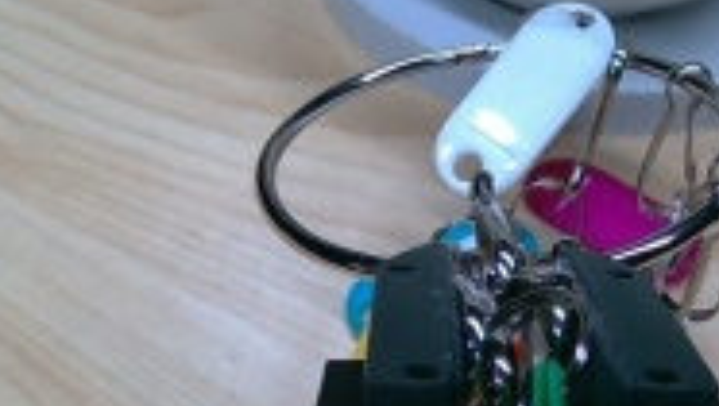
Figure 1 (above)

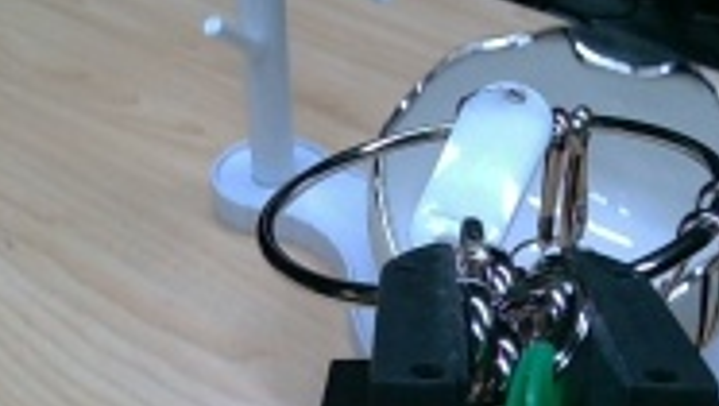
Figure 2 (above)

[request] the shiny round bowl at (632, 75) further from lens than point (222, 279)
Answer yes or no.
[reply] No
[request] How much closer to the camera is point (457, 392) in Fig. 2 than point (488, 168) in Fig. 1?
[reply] 3.2 inches
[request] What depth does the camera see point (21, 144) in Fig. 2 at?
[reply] 17.8 inches
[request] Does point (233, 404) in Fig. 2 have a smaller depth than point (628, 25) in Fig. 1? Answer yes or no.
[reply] No
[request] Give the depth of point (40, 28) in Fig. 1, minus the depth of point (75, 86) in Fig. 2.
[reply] -9.4 inches
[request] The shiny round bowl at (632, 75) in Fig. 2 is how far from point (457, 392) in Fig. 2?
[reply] 8.9 inches
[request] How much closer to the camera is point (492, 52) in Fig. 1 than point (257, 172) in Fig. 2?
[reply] 7.2 inches
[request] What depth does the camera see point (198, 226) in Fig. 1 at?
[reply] 8.1 inches
